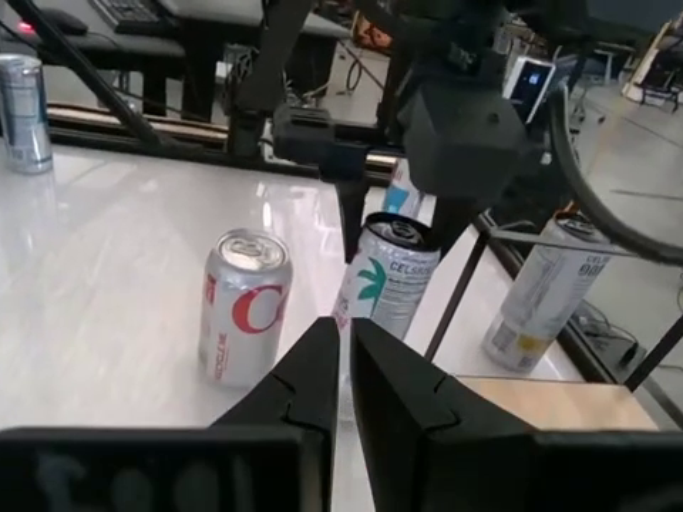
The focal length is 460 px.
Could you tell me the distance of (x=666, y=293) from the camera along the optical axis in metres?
2.618

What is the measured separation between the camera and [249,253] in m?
0.328

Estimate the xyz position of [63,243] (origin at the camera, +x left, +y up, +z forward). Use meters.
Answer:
(0.301, 0.013, 0.473)

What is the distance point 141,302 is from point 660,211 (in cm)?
408.4

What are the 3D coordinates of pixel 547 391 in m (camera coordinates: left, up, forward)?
(-0.169, -0.113, 0.396)

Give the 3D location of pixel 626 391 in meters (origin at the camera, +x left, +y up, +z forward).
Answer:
(-0.245, -0.117, 0.417)

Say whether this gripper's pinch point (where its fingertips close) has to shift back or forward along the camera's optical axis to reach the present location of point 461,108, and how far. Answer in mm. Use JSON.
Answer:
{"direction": "forward", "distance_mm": 131}

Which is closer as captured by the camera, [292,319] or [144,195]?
[292,319]

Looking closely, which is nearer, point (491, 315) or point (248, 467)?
point (248, 467)

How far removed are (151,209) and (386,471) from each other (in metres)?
0.557

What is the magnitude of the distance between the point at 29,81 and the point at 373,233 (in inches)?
19.17

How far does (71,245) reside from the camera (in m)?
0.475

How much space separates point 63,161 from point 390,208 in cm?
46.0

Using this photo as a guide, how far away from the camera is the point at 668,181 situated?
4.142 metres

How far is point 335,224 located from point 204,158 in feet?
0.764

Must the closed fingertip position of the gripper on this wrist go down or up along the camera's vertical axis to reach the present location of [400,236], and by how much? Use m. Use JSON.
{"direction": "up", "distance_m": 0.032}

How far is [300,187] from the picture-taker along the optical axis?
712 mm

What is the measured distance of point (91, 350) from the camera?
372 millimetres

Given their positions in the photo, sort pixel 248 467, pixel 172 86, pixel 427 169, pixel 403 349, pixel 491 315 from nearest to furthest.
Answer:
pixel 248 467 < pixel 403 349 < pixel 427 169 < pixel 491 315 < pixel 172 86

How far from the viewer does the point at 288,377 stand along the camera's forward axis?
73 millimetres

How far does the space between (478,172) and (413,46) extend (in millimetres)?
82

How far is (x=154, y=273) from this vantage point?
0.470m

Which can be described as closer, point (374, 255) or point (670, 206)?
point (374, 255)

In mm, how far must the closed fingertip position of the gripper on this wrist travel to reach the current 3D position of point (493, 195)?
166

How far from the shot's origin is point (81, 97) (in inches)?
28.67

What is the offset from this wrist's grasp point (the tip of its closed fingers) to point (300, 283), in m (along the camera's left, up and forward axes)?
(0.047, -0.012, 0.407)

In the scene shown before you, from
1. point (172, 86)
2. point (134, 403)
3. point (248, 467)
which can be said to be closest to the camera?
point (248, 467)
